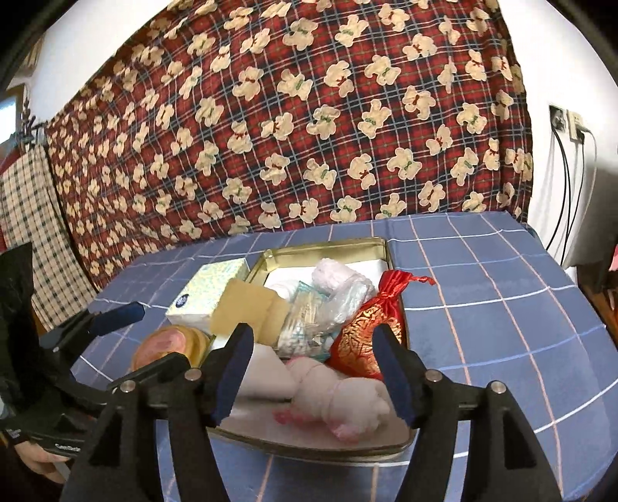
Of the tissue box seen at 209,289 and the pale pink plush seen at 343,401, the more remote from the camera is the tissue box.
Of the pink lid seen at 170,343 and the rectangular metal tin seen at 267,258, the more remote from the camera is the rectangular metal tin.
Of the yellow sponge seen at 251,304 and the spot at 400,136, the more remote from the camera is the spot at 400,136.
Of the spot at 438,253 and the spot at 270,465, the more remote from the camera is the spot at 438,253.
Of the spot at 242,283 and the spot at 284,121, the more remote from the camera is the spot at 284,121.
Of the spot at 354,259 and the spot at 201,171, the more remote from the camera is the spot at 201,171.
